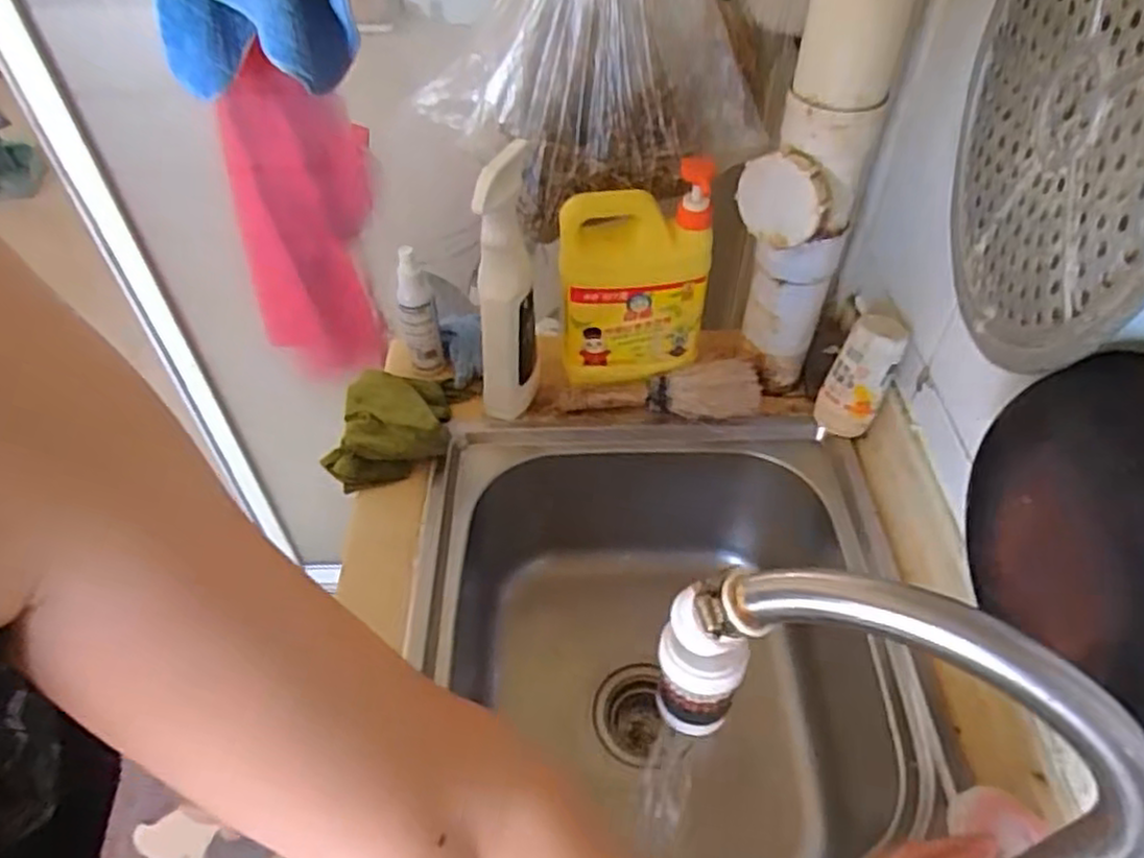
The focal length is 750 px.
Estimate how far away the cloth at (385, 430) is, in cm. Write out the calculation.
Opposite edges: (325, 454), (445, 453)
True span ≈ 12.4 cm
Span in the image = √((445 - 325)² + (454 - 453)²) = 120 px
Distance = focal length × true span / span in the image = 750 × 12.4 / 120 = 77.5 cm
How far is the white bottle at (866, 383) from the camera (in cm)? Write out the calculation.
Opposite edges: (887, 314), (832, 435)
True span ≈ 13.3 cm
Span in the image = √((887 - 832)² + (435 - 314)²) = 133 px
Distance = focal length × true span / span in the image = 750 × 13.3 / 133 = 75.0 cm
